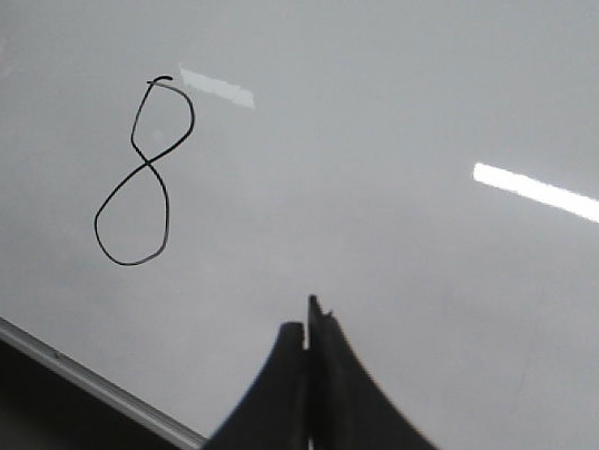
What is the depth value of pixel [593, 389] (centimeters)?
It's roughly 34 cm from the lens.
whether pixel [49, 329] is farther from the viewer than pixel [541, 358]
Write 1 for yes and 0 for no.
1
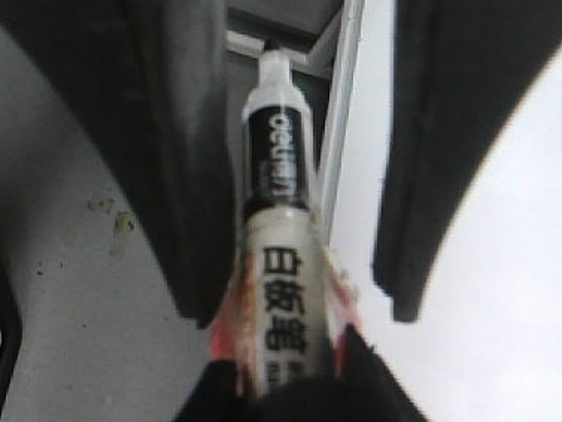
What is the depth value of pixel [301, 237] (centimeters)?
It's roughly 13 cm from the lens.
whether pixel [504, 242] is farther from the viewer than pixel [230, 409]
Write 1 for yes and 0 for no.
1
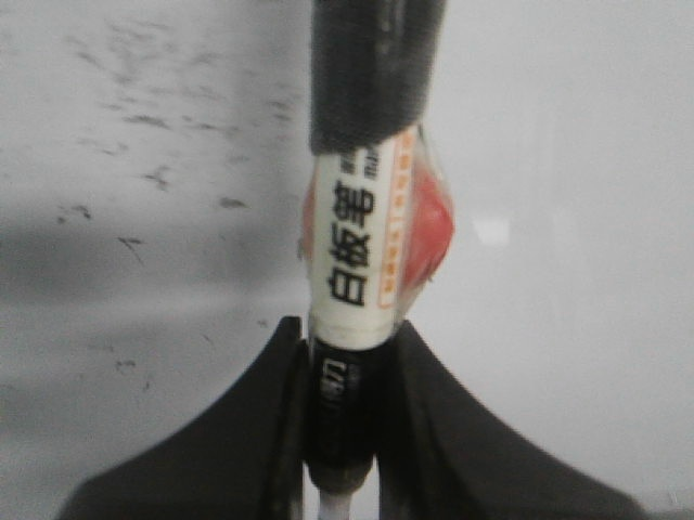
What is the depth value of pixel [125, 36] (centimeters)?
It's roughly 12 cm from the lens.
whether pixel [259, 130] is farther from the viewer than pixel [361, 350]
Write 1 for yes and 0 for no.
1
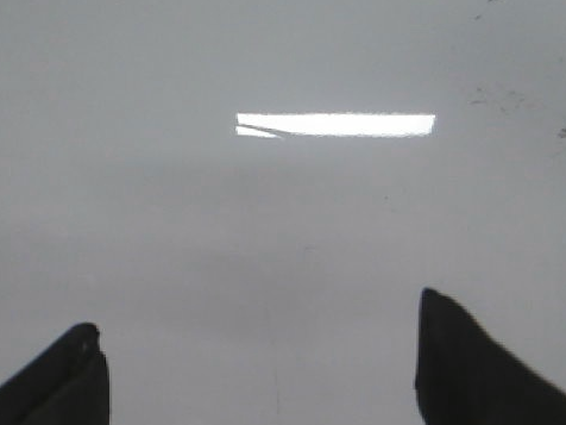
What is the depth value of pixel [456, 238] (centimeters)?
It's roughly 35 cm from the lens.
